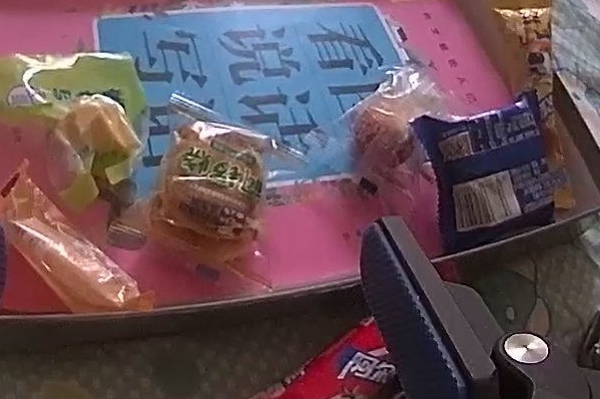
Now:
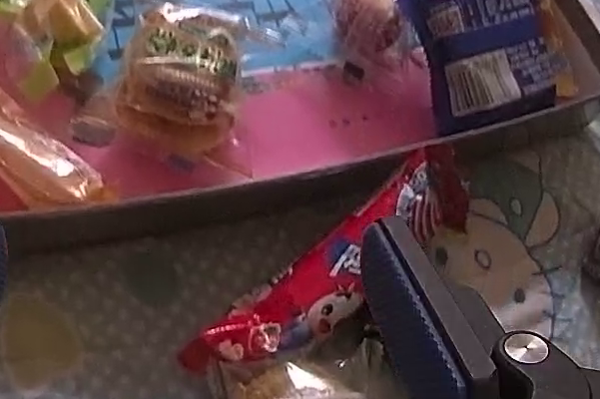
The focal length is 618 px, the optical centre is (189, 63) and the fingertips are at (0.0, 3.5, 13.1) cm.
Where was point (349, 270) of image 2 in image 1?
[355, 373]
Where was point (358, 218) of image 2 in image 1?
[366, 329]
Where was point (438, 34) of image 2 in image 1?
[448, 157]
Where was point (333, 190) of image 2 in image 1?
[344, 298]
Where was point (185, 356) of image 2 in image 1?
out of view
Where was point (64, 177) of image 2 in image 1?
[103, 284]
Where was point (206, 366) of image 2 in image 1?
out of view
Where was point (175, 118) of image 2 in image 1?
[205, 232]
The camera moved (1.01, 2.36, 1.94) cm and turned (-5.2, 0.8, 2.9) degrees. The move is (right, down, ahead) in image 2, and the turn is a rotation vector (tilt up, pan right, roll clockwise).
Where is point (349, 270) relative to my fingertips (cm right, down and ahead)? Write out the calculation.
Same point in image 1: (355, 373)
Lens distortion: too large to triangulate
Estimated depth: about 18.3 cm
Right of the camera: about 5.1 cm
Down from the camera: about 6.5 cm
From the fingertips = (right, down, depth) - fingertips = (5.1, 6.5, 18.3) - (0.0, 3.5, 13.1) = (5.1, 3.0, 5.2) cm
Would the fingertips close on that exact spot? no
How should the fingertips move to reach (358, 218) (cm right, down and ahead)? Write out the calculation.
Same point in image 1: (366, 329)
Lens distortion: too large to triangulate
Estimated depth: about 19.4 cm
Right of the camera: about 5.6 cm
Down from the camera: about 5.1 cm
From the fingertips = (right, down, depth) - fingertips = (5.6, 5.1, 19.4) - (0.0, 3.5, 13.1) = (5.6, 1.6, 6.3) cm
Would the fingertips close on that exact spot? no
